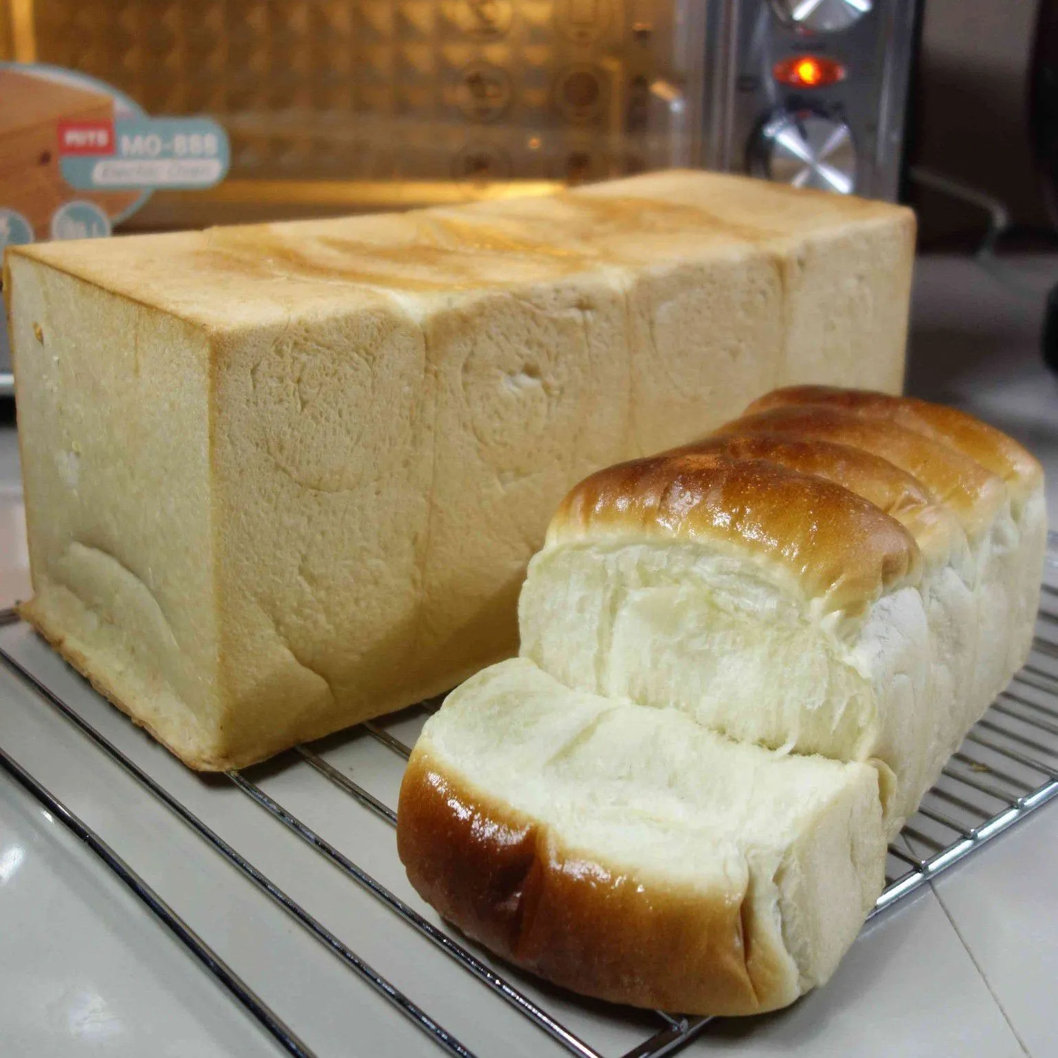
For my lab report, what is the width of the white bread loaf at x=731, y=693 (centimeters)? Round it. 11 centimeters.
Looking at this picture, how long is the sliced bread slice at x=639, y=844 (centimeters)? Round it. 11 centimeters.
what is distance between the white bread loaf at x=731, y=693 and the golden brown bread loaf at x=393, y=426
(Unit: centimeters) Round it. 13 centimeters.
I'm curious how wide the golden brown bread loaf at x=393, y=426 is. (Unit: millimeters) 134 millimeters.
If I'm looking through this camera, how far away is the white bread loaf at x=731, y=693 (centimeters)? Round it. 47 centimeters.
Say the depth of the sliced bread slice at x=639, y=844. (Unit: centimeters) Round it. 43 centimeters.
